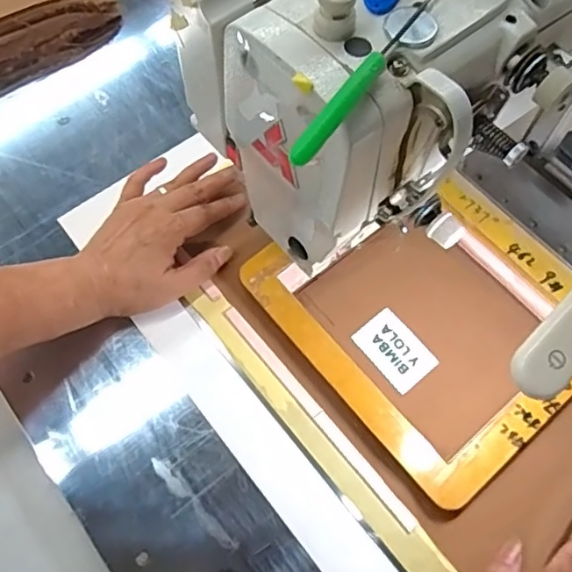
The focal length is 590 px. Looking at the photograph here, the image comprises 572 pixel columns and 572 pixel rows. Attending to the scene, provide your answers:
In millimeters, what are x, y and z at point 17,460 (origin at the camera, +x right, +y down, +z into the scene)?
(-206, 133, 459)

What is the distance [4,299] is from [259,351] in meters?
0.19

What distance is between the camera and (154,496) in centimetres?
43.1

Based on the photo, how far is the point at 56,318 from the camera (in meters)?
0.42

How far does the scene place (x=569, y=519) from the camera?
0.42 metres

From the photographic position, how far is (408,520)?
16.79 inches

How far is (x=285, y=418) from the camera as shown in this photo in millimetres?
454

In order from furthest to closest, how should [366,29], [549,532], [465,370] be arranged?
[465,370] > [549,532] > [366,29]

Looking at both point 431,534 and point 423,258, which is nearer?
point 431,534

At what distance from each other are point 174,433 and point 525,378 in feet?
0.86

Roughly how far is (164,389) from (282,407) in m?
0.09

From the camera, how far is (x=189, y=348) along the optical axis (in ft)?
1.55

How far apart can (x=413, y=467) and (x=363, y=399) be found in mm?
57

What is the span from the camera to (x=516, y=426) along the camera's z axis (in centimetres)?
43.5

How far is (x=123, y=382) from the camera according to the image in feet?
1.52

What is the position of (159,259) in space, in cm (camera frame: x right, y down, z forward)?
(-9.9, -2.1, 45.8)

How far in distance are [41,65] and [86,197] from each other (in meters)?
0.18

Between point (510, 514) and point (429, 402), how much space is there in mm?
91

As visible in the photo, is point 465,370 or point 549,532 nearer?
point 549,532

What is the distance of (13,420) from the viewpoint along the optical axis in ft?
1.53

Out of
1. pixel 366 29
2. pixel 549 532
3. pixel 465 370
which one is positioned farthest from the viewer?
pixel 465 370

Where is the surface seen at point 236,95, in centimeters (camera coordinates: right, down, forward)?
(-2.8, -10.6, 32.2)
